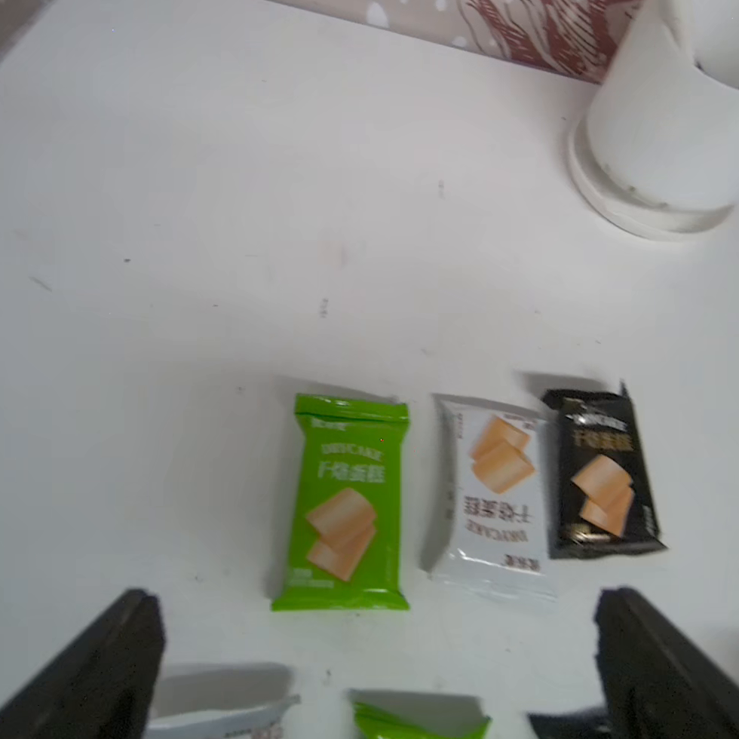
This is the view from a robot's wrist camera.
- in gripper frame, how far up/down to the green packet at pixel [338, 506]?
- Down 70 mm.
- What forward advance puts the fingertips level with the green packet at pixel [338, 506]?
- Roughly 93 mm.
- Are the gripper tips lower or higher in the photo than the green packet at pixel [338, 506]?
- Lower.
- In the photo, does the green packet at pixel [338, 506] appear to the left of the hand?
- Yes.
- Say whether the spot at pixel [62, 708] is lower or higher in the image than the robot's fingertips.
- Lower.
